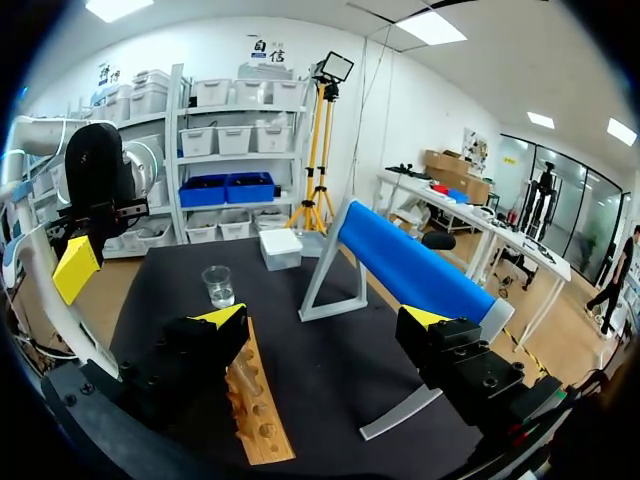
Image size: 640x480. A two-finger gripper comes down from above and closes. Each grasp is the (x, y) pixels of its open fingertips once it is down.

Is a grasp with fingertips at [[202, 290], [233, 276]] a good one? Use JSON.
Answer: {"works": true}

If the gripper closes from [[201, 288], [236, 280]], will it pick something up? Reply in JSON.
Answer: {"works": true}

